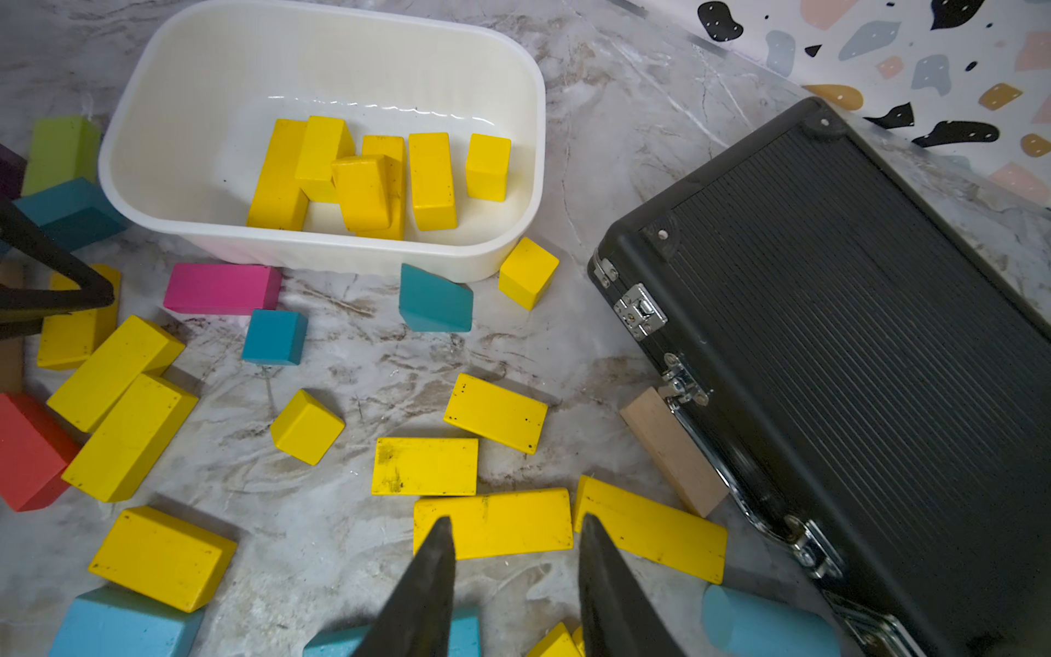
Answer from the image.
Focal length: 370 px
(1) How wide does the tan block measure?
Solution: approximately 27 mm
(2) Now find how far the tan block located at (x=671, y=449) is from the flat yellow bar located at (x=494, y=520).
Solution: approximately 117 mm
